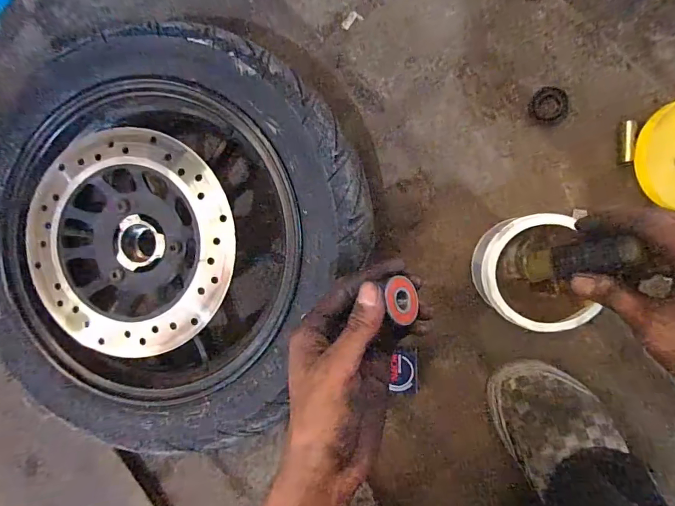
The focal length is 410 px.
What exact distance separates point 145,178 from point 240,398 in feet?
0.756

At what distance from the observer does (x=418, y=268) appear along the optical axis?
45.3 centimetres

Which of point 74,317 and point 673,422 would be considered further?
point 673,422

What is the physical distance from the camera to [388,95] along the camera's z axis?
45.0 centimetres

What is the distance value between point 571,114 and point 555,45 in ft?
0.242

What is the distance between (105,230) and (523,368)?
0.436 m

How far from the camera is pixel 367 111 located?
451 millimetres

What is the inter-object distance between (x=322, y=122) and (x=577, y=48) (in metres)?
0.278

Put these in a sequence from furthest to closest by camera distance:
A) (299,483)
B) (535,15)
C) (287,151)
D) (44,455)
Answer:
(44,455), (535,15), (287,151), (299,483)

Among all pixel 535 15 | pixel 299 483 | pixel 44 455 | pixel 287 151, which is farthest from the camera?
pixel 44 455

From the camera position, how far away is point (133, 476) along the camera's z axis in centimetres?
49.8

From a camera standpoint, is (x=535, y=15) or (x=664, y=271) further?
(x=535, y=15)

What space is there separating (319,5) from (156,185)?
0.267m

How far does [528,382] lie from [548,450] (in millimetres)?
63

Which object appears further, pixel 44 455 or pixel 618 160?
pixel 44 455

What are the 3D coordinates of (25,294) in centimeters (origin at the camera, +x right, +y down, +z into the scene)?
(-33.6, 4.5, 44.6)

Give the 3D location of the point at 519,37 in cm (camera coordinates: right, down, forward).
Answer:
(18.9, -22.3, 42.9)

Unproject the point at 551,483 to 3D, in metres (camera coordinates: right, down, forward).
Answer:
(0.202, 0.218, 0.392)

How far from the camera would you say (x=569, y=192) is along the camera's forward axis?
0.425 m

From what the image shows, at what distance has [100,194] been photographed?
400 mm

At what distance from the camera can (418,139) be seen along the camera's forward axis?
449 mm

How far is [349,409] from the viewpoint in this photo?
256 mm

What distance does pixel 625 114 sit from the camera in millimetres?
419
